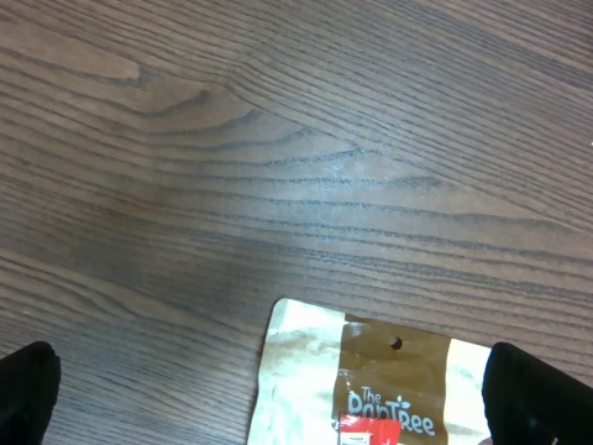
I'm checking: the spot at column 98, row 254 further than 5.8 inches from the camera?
yes
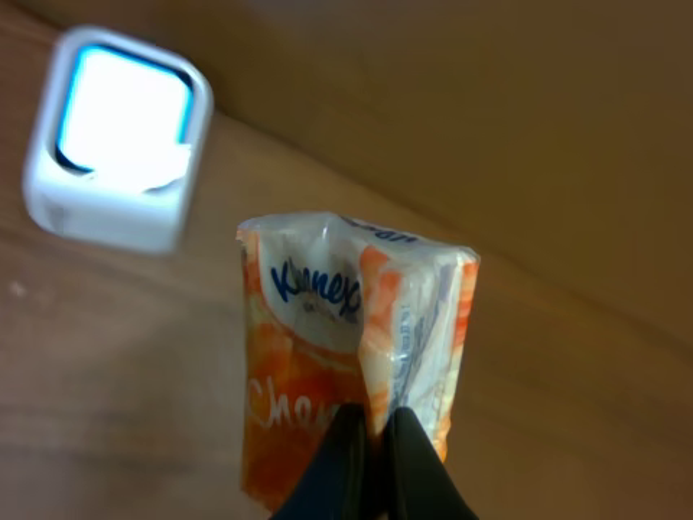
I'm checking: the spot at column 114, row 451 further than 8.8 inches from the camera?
yes
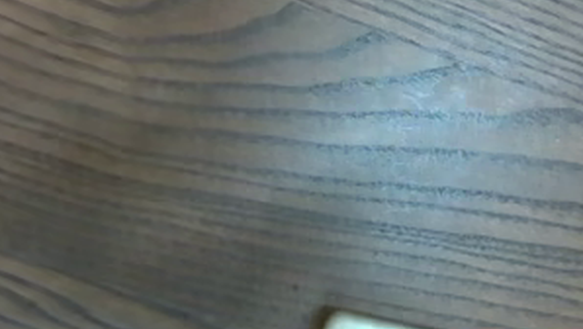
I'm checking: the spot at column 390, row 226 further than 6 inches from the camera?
yes
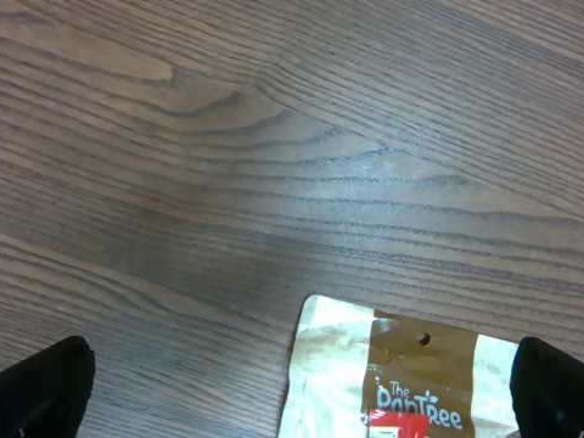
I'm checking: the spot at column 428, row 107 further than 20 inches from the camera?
no
